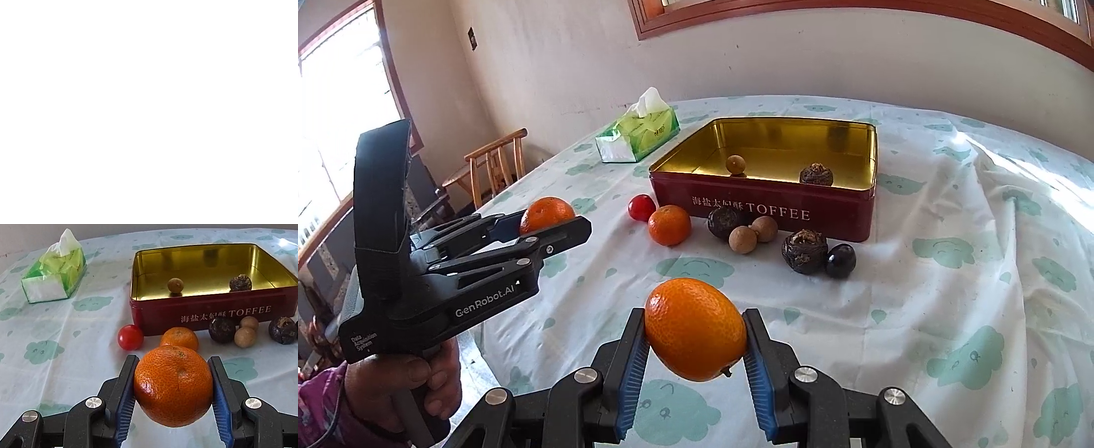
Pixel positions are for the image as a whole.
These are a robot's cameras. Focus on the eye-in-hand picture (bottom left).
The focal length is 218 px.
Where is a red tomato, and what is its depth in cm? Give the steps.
Pixel: (130, 337)
Endpoints: (116, 337), (143, 337)
Size in pixels = 143 − 116 = 27 px
Physical size ≈ 3.1 cm
Distance = focal length × physical size / size in pixels = 218 × 3.1 / 27 = 25.0 cm
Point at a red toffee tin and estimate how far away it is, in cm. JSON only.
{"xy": [215, 314], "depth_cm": 26.6}
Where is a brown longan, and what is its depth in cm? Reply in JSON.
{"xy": [175, 285], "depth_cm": 34.0}
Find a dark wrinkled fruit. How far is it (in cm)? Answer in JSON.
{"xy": [240, 284], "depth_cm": 33.1}
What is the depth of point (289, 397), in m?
0.179
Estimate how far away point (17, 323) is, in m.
0.303
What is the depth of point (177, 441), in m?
0.158
